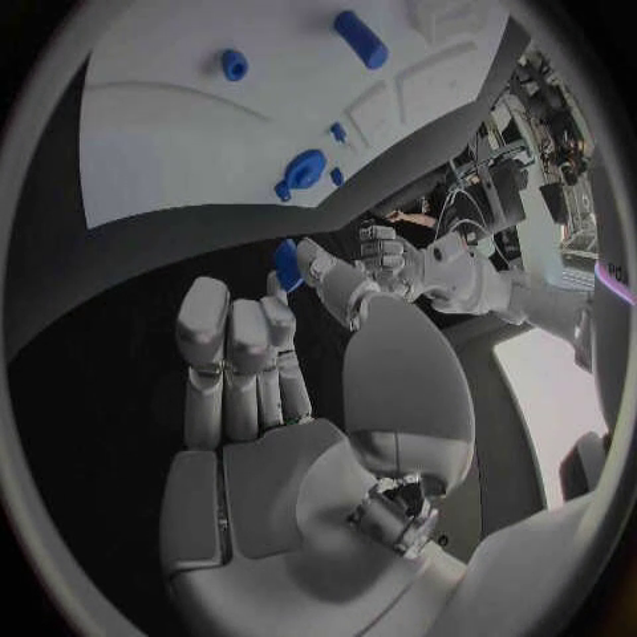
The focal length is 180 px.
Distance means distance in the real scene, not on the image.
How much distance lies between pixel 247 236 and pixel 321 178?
179 millimetres

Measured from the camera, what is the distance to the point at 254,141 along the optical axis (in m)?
0.14

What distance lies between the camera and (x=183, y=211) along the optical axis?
0.538 feet

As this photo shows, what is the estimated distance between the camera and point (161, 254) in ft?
0.64

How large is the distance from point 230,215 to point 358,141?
21.6 cm

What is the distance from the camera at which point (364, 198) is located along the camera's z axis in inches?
21.53

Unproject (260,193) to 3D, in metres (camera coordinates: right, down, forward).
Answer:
(-0.075, -0.144, 0.227)

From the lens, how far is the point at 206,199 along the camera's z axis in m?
0.17

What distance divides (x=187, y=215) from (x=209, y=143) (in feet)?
0.32

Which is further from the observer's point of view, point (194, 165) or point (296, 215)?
point (296, 215)

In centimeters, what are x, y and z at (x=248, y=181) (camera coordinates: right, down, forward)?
(-7.9, -13.5, 18.7)

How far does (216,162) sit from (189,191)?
0.128ft

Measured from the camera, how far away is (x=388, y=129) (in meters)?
0.20

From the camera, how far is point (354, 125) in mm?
169

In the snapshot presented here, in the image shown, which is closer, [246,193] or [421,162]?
[246,193]

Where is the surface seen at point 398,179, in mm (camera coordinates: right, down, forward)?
(293, -381, 502)

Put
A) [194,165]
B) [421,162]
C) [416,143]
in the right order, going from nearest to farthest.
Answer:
1. [194,165]
2. [416,143]
3. [421,162]

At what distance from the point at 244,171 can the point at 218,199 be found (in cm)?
4.5

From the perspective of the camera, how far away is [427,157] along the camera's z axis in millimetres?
386

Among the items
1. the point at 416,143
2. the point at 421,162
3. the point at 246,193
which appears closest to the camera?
the point at 246,193

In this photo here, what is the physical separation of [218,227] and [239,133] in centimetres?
15.7

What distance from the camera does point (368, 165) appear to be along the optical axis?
321mm

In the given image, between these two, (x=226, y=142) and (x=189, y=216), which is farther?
(x=189, y=216)
